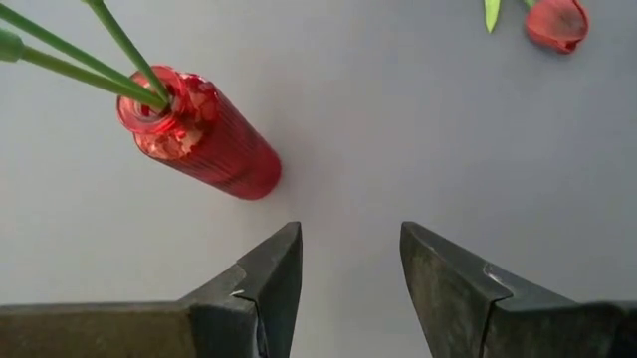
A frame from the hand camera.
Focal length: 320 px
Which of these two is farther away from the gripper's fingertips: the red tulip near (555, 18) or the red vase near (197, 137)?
red tulip

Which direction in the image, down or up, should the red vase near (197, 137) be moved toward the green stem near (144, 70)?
up

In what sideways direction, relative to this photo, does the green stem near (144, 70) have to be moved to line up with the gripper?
right

